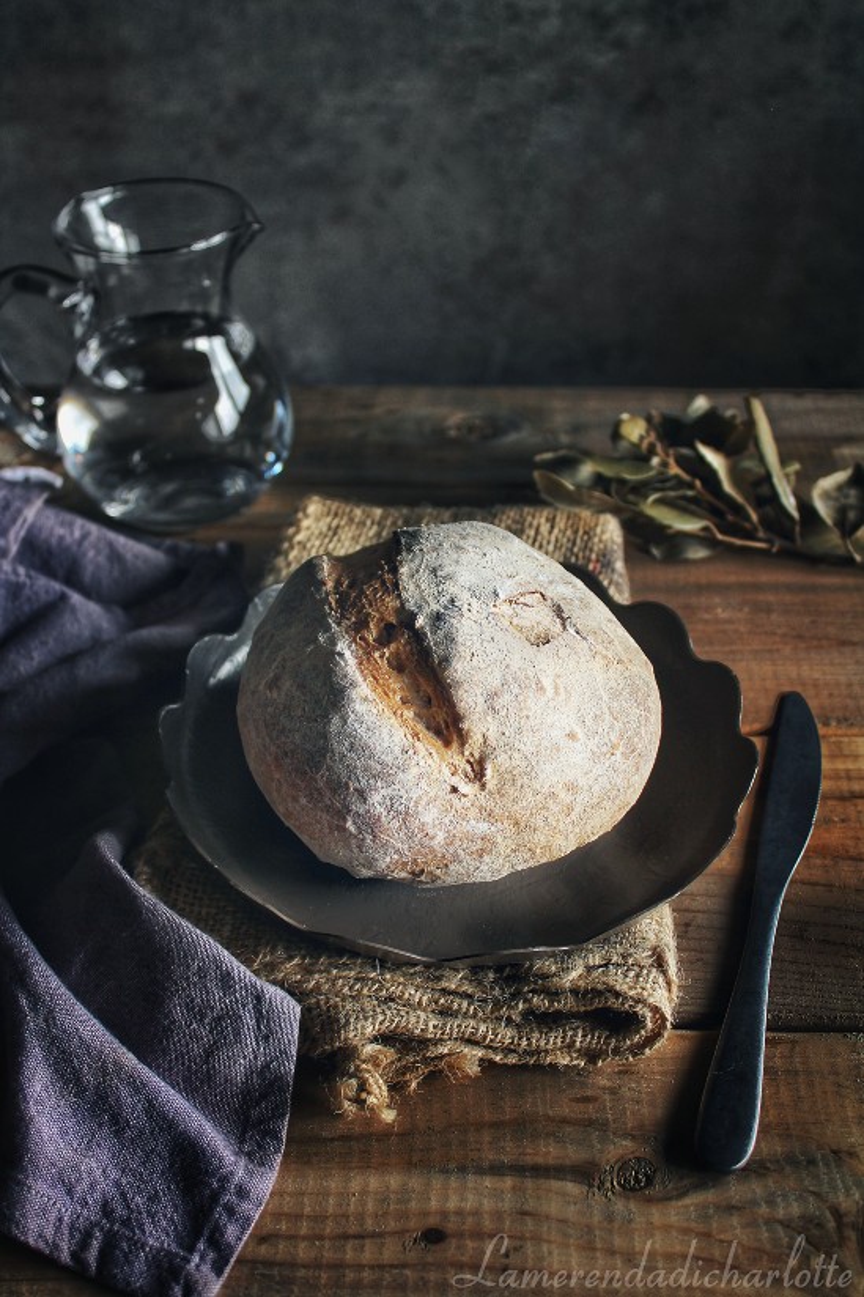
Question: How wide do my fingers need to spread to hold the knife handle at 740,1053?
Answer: 1.9 cm

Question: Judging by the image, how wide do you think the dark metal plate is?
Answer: 23.5 cm

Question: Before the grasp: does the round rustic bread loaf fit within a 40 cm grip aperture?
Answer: Yep

